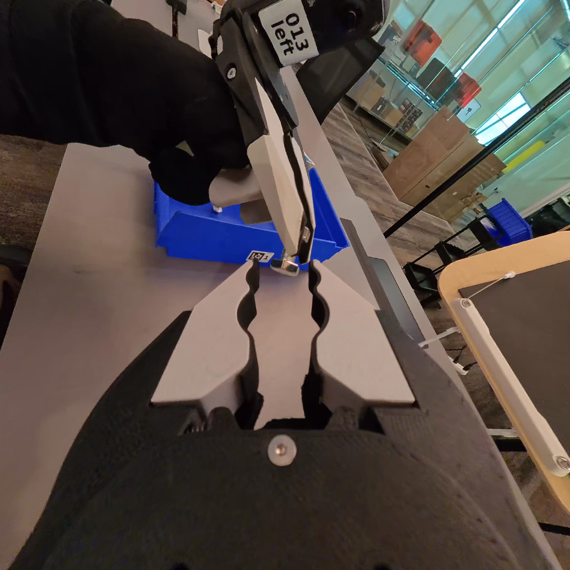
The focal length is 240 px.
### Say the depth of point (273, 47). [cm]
That's 17.6 centimetres.

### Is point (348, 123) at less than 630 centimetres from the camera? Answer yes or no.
Yes

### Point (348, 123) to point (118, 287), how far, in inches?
Around 187.5 inches, point to point.

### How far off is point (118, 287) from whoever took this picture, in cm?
The camera is 29.2 centimetres from point (118, 287).

